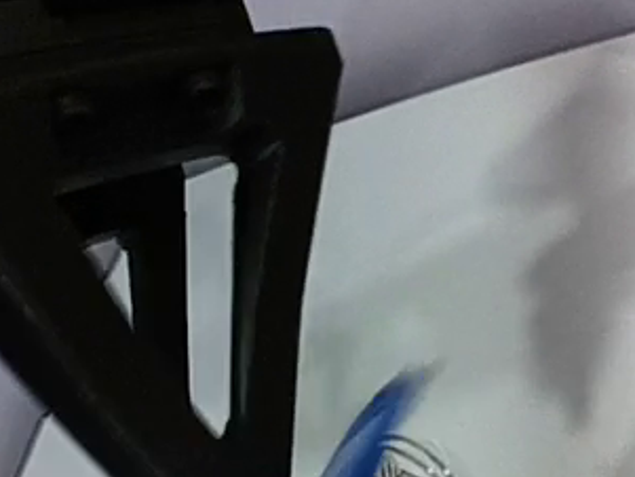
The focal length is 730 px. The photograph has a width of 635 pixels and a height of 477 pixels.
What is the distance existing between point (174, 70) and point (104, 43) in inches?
0.46

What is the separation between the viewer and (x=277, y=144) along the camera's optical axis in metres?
0.119

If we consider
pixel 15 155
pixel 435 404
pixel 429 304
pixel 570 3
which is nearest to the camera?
pixel 15 155

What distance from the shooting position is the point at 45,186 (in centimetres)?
9.8

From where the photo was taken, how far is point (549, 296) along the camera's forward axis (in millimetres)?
428

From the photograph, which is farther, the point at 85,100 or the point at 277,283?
the point at 277,283

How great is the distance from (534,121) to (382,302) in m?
0.192

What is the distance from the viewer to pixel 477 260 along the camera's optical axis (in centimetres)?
48.2

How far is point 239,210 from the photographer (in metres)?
0.123

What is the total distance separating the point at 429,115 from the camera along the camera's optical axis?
2.099ft

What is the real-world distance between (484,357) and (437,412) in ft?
0.144

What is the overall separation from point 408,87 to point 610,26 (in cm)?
21.3

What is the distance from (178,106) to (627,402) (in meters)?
0.319

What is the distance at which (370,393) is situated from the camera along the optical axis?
454 mm

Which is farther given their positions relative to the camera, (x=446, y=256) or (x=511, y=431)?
(x=446, y=256)

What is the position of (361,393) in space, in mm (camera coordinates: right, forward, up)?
(28, 458, -99)

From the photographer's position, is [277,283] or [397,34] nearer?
[277,283]

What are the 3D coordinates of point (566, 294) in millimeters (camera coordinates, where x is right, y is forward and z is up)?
(151, 422, -32)

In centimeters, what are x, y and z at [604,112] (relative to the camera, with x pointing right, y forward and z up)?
(21.5, 51.5, 9.8)

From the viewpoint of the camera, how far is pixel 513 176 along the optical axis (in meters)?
0.522

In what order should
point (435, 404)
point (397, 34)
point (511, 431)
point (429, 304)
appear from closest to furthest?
point (511, 431)
point (435, 404)
point (429, 304)
point (397, 34)

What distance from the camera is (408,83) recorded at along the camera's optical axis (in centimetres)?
72.3

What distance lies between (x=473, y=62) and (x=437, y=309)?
31.4cm
